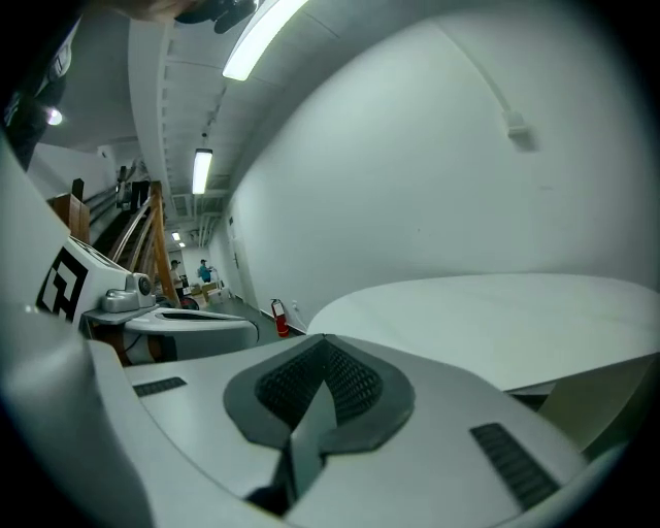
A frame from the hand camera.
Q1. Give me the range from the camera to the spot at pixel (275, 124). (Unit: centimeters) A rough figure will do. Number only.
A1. 121

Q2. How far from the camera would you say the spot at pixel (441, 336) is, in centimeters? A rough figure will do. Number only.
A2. 27

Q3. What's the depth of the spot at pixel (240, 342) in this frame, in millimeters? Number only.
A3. 112

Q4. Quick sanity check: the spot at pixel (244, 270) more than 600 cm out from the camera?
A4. no

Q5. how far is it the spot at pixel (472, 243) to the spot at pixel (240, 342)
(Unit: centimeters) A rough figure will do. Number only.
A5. 77

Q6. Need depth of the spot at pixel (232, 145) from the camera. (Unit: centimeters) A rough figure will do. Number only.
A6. 167

